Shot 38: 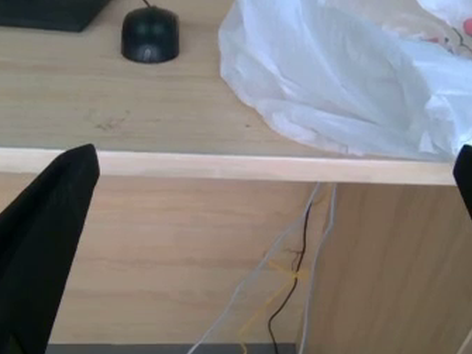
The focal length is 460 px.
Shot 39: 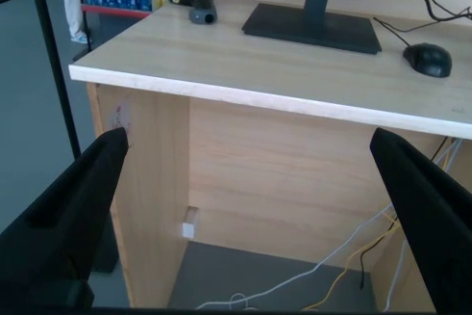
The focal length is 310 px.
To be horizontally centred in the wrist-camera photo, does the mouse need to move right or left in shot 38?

Right

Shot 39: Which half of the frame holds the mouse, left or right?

Right

